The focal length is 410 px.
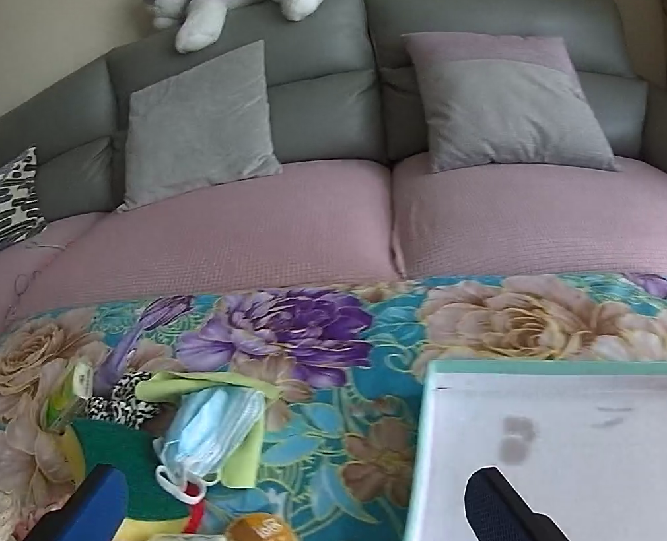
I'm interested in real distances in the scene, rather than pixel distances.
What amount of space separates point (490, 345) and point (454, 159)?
50.7cm

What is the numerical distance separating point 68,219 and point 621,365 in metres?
1.345

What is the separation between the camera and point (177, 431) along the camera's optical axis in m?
0.245

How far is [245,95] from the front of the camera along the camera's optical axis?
0.892m

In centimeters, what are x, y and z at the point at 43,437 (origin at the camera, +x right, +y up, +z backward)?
(-29.7, -15.9, -31.2)

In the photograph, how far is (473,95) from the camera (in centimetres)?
74.2

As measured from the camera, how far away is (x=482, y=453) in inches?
9.87

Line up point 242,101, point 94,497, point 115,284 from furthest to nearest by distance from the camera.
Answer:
point 242,101 > point 115,284 > point 94,497

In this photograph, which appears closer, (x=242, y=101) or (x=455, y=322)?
(x=455, y=322)

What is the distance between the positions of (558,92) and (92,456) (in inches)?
38.04

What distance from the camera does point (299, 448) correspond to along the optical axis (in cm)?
28.2

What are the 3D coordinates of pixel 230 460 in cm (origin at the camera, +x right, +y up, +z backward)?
(-7.1, -13.2, -25.5)

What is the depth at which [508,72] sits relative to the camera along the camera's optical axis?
738mm

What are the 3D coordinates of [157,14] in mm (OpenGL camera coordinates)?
(-516, 853, -1026)

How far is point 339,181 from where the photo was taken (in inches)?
31.31

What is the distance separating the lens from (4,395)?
14.43 inches

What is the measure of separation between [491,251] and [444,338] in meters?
0.199

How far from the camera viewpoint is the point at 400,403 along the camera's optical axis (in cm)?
30.8

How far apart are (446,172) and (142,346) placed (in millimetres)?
600

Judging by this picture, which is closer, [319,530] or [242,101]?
[319,530]

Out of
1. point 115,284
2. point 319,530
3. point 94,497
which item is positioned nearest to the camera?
point 94,497

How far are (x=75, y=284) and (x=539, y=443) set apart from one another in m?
0.709

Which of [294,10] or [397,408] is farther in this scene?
[294,10]
